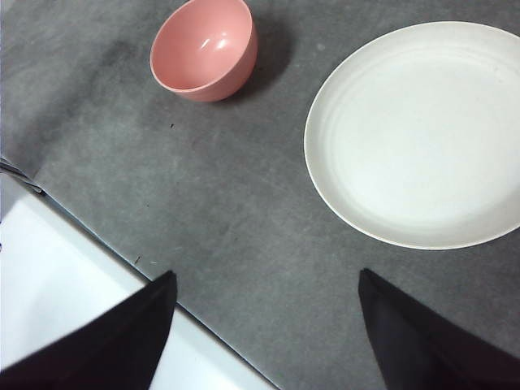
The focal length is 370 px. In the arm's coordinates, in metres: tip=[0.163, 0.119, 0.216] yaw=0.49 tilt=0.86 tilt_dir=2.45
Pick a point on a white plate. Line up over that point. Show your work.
White plate: at (412, 127)
Where the gripper would land: (364, 322)
Gap right in the image ~ 0.057 m
Gap up in the image ~ 0.159 m
Image right, in the arm's axes = (cos(yaw), sin(yaw)) = (cos(0.49), sin(0.49)) = (0.882, 0.471)
Image up, in the arm's axes = (-sin(yaw), cos(yaw)) = (-0.471, 0.882)
Move = gap right * image right + gap up * image up = 0.057 * (0.882, 0.471) + 0.159 * (-0.471, 0.882) = (-0.025, 0.167) m
New position = tip + move = (0.163, 0.119) + (-0.025, 0.167) = (0.138, 0.286) m
Distance to move = sqrt((-0.025)**2 + 0.167**2) = 0.169 m
Lined up to begin with (within 0.02 m)? 0.169 >= 0.02, so no
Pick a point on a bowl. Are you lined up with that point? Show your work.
Bowl: at (205, 48)
Where the gripper would land: (364, 322)
Gap right in the image ~ -0.148 m
Gap up in the image ~ 0.303 m
Image right, in the arm's axes = (cos(yaw), sin(yaw)) = (cos(0.49), sin(0.49)) = (0.882, 0.471)
Image up, in the arm's axes = (-sin(yaw), cos(yaw)) = (-0.471, 0.882)
Move = gap right * image right + gap up * image up = -0.148 * (0.882, 0.471) + 0.303 * (-0.471, 0.882) = (-0.273, 0.198) m
New position = tip + move = (0.163, 0.119) + (-0.273, 0.198) = (-0.110, 0.317) m
Distance to move = sqrt((-0.273)**2 + 0.198**2) = 0.337 m
Lined up (within 0.02 m)? 0.337 >= 0.02, so no
